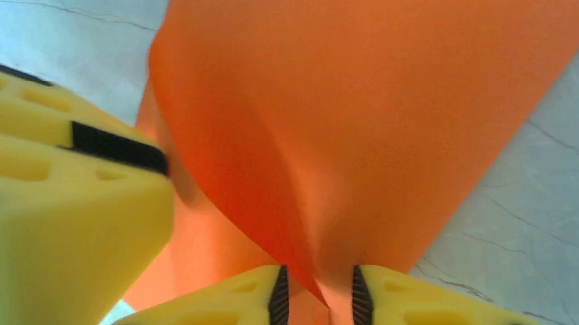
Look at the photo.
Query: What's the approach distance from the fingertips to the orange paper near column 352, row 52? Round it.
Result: About 2 centimeters, forward only.
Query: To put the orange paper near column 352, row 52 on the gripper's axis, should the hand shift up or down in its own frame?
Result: Move up.
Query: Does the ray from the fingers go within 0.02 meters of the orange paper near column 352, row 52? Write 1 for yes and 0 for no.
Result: 0
